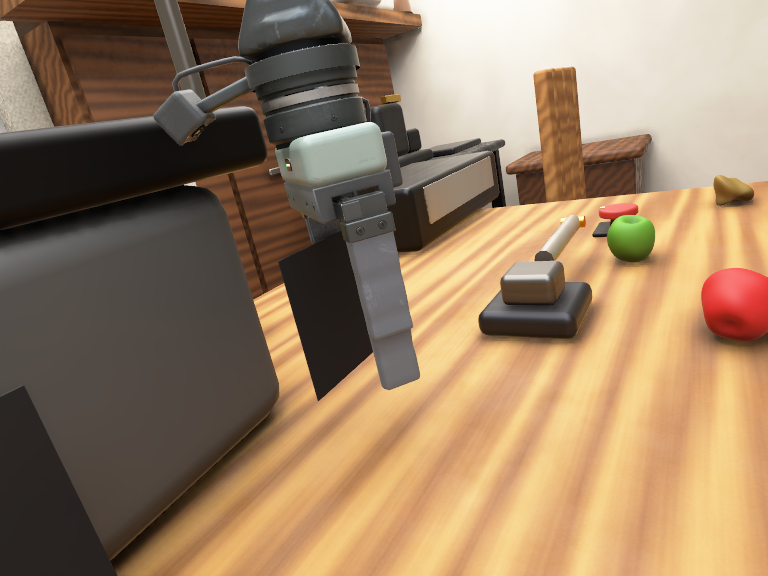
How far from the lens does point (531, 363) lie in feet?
1.490

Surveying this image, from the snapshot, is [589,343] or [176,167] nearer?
[176,167]

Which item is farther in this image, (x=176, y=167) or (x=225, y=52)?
(x=225, y=52)

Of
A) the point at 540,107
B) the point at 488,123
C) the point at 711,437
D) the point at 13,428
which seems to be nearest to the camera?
the point at 13,428

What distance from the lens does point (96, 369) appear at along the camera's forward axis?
30.3 centimetres

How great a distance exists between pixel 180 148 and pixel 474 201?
840 millimetres

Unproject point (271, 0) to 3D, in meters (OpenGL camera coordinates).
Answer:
(-0.062, 0.157, -0.272)

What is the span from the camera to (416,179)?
96.2 cm

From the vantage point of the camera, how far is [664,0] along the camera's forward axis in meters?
2.190

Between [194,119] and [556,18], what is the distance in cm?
262.9

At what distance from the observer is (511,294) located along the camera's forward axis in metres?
0.512

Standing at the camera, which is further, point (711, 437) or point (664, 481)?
point (711, 437)

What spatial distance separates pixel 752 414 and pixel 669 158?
2.463m

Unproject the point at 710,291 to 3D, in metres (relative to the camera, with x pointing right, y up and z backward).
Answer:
(0.278, -0.003, -0.422)

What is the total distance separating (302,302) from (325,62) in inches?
6.23

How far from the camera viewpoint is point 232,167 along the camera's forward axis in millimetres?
397

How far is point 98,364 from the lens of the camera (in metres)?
0.305

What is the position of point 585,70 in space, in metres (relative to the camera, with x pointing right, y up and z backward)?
(0.992, 1.071, -2.442)

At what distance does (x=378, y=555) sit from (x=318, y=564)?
0.036m

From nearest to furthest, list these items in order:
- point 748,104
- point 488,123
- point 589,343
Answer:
point 589,343, point 748,104, point 488,123

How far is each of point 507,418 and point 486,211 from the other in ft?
2.651

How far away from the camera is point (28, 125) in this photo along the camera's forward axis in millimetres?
1499

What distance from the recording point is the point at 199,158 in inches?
14.43
